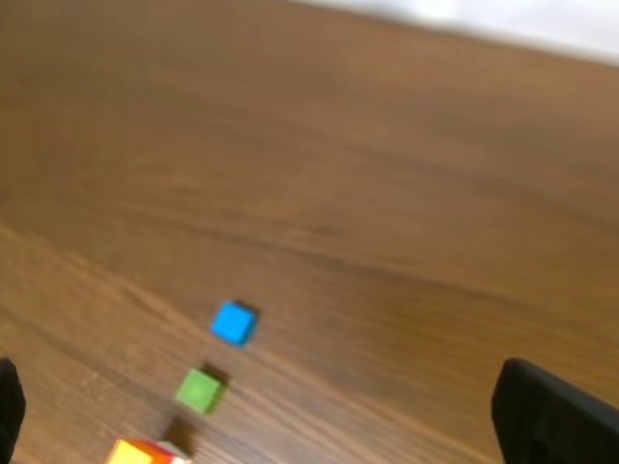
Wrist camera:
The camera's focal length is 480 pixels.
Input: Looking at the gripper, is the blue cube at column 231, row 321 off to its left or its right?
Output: left
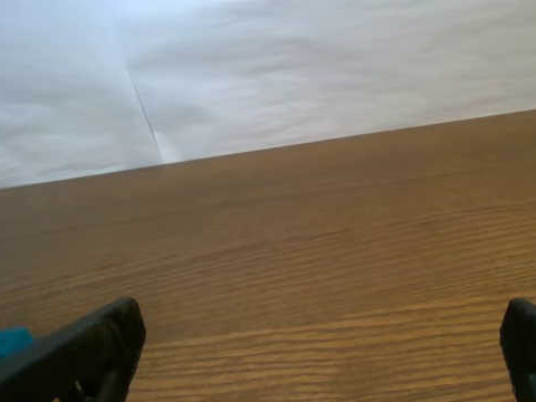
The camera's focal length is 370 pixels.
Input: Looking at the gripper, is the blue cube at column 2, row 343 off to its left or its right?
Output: left
